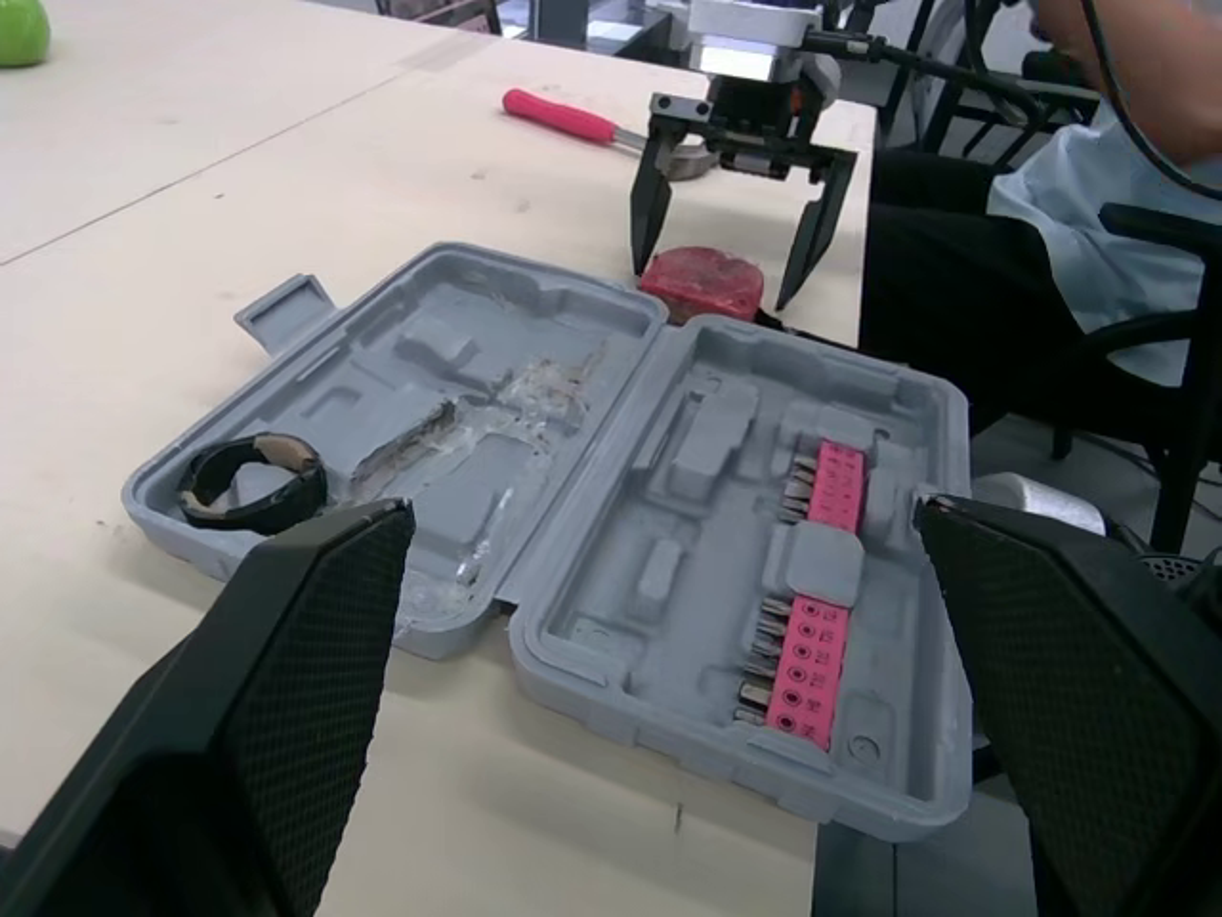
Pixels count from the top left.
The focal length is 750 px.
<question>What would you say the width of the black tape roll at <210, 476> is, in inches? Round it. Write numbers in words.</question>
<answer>Two inches</answer>
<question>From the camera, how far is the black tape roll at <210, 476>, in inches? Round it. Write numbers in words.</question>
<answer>Ten inches</answer>
